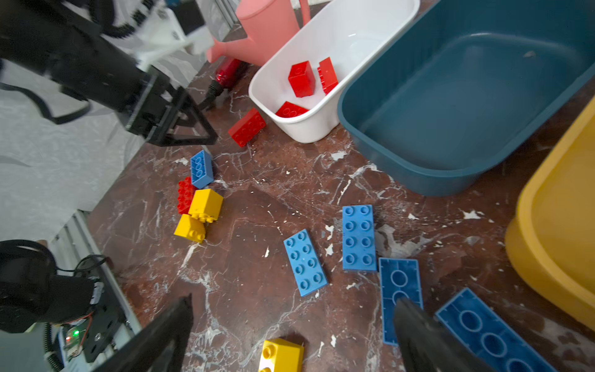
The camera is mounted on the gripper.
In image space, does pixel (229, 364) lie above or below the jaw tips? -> Pixel (229, 364) appears below the jaw tips in the picture.
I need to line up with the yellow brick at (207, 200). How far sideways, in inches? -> 4.8in to the left, roughly.
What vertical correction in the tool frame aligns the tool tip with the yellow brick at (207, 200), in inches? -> You'd move 2.9in down.
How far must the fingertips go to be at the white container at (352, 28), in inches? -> About 17.3in.
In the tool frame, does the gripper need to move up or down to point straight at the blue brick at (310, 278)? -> The gripper should go down.
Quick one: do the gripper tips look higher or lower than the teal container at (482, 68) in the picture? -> The gripper tips are lower in the picture.
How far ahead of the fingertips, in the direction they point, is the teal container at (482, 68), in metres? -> Something like 0.225m.
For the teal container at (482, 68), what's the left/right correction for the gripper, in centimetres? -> That's 23.9cm to the right.
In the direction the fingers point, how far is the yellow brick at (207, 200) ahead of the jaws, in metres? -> 0.218m from the fingertips.
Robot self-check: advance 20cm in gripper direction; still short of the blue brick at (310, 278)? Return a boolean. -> False
